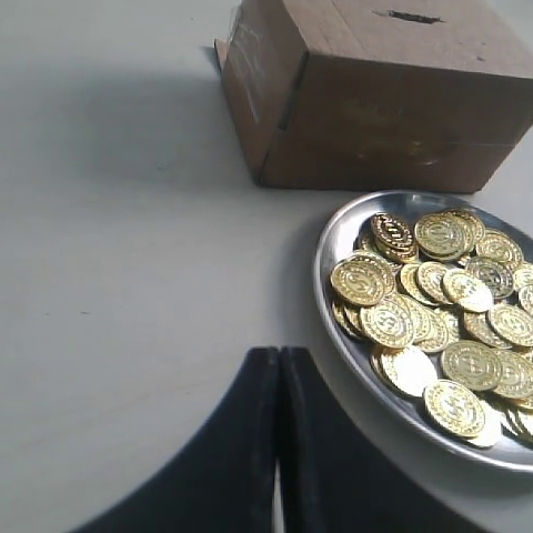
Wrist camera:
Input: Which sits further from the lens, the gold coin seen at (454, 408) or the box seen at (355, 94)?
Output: The box sits farther back.
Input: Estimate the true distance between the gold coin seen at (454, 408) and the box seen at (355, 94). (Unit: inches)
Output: Best guess: 7.5 inches.
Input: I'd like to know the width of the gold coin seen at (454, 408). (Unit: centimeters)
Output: Around 3.4 centimeters, I'd say.
